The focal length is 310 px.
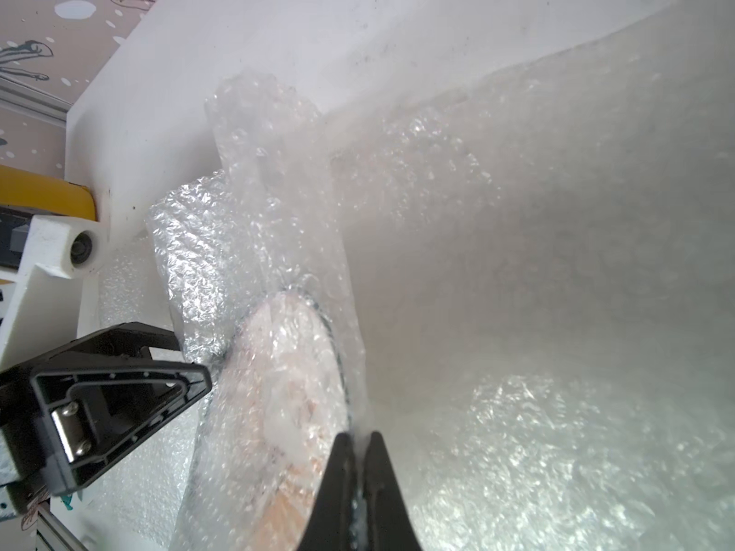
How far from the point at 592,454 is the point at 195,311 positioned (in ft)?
0.792

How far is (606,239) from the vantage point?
0.139 m

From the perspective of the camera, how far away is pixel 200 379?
180 millimetres

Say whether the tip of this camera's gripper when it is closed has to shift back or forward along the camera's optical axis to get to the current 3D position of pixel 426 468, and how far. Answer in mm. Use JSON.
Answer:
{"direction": "forward", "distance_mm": 81}

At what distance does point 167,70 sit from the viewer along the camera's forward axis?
1.236 ft

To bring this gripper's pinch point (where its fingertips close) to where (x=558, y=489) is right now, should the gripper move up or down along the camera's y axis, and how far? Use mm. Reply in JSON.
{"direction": "down", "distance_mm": 41}

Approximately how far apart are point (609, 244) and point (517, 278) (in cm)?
3.9

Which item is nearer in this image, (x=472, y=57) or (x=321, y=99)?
(x=472, y=57)

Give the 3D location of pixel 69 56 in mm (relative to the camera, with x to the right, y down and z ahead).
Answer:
(-527, -361, 525)

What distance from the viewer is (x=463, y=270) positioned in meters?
0.170

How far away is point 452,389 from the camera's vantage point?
171mm

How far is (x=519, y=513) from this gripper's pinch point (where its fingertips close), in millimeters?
109

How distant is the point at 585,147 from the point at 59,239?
0.273 m

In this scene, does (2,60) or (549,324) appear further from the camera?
(2,60)

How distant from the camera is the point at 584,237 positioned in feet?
0.469

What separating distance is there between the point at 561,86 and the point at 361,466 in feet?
0.579

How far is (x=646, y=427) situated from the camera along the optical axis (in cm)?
12.9

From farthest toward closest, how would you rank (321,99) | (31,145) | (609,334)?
(31,145) > (321,99) > (609,334)

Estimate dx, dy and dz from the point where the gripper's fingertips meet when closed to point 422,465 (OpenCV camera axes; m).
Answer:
(0.033, 0.051, 0.082)

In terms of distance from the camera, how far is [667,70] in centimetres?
13.1

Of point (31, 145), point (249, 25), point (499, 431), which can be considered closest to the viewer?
point (499, 431)

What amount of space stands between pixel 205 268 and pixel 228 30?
244 millimetres

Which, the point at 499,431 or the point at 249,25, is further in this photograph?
the point at 249,25

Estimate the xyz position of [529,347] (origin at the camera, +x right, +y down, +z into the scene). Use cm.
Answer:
(7.8, 3.2, 15.2)

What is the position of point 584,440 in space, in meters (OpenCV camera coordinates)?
(0.095, 0.068, 0.140)

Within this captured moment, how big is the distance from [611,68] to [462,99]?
0.066m

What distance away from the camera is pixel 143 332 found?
0.685 ft
